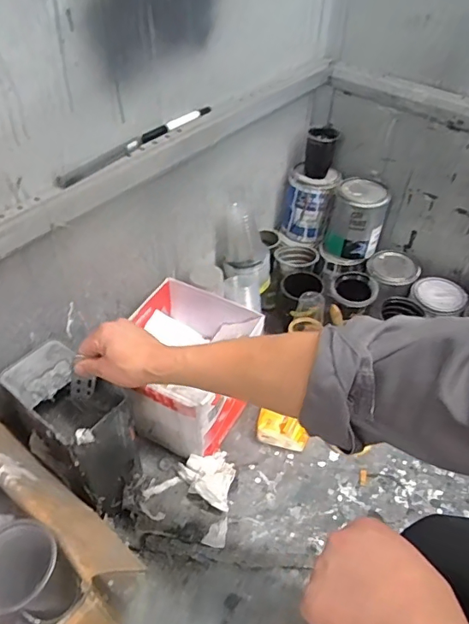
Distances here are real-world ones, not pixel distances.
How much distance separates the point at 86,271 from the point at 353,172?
639 millimetres

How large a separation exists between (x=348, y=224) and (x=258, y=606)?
0.732 meters

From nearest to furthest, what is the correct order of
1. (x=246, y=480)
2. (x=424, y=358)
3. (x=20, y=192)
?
(x=424, y=358) → (x=20, y=192) → (x=246, y=480)

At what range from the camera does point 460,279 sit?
106.3 centimetres

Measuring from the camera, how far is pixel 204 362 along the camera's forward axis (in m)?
0.478

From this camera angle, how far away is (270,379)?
0.447 m

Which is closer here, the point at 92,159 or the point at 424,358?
the point at 424,358

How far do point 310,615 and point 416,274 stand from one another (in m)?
0.870

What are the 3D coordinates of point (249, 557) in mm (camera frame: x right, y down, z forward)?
(24, 396, 732)

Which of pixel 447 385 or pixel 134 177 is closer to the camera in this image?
pixel 447 385

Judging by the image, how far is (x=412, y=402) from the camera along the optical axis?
35.7 centimetres

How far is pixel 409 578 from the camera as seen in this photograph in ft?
0.895

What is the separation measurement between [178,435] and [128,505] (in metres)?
0.144

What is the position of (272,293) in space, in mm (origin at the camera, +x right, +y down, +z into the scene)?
(87, -35, 1138)

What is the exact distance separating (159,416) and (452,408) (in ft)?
1.794

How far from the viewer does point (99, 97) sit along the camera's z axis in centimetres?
65.6

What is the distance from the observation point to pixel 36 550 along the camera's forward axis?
19.83 inches

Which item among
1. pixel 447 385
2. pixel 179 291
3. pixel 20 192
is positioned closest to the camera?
pixel 447 385

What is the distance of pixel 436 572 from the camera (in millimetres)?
289

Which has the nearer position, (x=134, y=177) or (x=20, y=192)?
(x=20, y=192)

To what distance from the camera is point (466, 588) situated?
1.711ft

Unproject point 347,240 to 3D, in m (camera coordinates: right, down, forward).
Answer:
(0.234, -0.142, 1.049)

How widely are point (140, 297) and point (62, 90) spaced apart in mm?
367
